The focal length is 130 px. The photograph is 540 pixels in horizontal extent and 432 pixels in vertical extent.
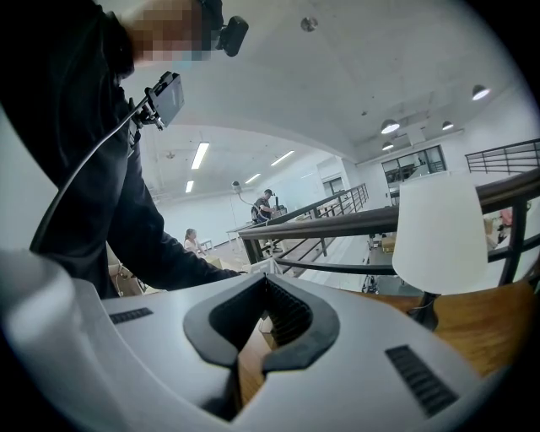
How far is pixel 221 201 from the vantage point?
5.88 metres

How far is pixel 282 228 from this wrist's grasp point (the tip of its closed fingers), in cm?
58.0

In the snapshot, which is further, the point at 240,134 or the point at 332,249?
the point at 240,134

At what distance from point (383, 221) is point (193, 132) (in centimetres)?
403.9

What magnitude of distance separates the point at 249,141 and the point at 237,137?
0.52 metres

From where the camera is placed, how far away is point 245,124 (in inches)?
53.51

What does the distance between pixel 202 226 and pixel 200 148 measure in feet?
12.35

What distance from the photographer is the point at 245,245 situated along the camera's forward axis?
113.3 cm

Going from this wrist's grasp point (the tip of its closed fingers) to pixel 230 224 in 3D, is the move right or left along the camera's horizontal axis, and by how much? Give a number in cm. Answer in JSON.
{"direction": "left", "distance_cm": 180.9}

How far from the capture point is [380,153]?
470.9cm

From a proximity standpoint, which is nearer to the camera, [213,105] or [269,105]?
[213,105]

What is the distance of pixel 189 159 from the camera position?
3.77 m

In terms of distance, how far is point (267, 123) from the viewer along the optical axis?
1.46m

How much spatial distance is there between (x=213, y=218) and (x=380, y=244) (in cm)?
877.9

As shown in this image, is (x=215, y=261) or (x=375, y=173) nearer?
(x=215, y=261)

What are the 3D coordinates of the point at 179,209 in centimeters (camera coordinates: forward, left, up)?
(485.6, 387.2, 12.4)

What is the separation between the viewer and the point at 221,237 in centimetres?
562.4

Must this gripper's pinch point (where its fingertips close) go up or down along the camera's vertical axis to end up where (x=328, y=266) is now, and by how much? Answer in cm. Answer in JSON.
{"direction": "down", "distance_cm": 20.8}

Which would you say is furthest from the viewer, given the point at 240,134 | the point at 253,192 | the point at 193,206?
the point at 253,192

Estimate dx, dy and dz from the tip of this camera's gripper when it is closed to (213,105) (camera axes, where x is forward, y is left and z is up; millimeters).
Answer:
(890, 545, 1137)

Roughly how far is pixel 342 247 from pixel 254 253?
68.75 inches

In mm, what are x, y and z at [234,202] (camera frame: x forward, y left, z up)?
(6017, 1673, 466)

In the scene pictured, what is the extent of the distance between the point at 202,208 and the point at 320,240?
5189 millimetres

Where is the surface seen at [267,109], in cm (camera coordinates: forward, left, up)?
(148.0, 2.4, 143.2)

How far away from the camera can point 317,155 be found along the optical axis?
4770mm

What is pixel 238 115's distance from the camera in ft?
3.88

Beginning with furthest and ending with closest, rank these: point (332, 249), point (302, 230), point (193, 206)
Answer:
point (193, 206) > point (332, 249) > point (302, 230)
